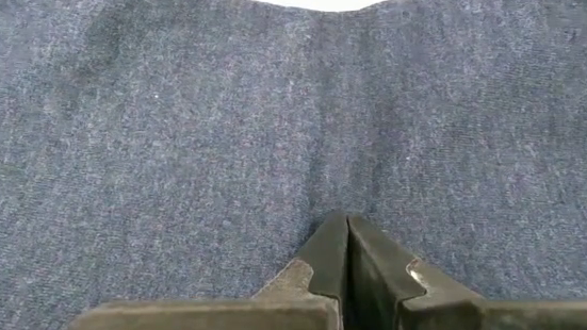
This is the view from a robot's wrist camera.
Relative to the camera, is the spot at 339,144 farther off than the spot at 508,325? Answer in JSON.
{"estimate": true}
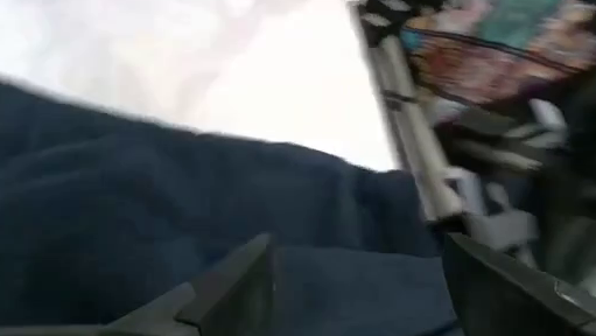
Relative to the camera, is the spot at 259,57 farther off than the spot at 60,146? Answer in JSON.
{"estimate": true}
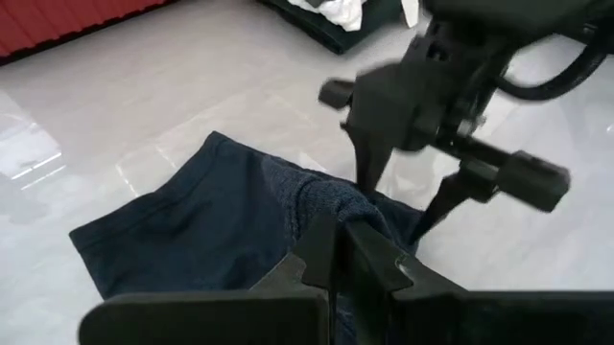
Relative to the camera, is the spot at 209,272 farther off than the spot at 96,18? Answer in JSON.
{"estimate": false}
